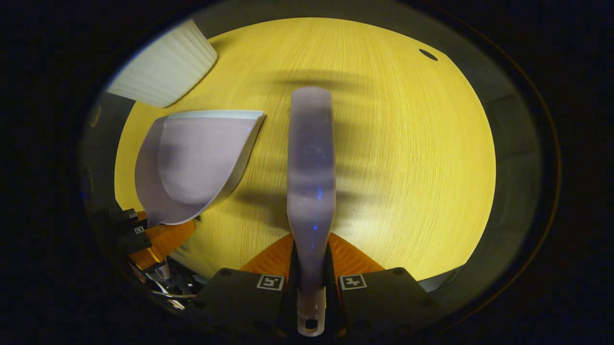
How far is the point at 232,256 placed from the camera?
0.498 ft

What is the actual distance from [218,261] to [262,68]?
0.999 feet

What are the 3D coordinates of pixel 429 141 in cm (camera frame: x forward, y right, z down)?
(13.0, 14.0, -4.6)

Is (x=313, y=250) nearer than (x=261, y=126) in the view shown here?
Yes

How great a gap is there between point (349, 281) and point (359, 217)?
83mm

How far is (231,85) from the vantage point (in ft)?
0.502

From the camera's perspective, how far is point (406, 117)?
13.3cm

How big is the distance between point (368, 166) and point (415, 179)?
0.191 ft

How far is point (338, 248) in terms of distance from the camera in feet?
0.359

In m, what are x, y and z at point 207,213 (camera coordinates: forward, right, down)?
(0.154, -0.124, 0.052)

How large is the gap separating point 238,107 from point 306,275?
20.6 centimetres

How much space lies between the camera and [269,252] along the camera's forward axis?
10.4 centimetres

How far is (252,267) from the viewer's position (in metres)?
0.081

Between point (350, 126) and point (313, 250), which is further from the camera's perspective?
point (350, 126)

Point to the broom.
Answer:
[311,163]

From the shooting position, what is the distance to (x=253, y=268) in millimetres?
80

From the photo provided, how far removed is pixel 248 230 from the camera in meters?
0.149
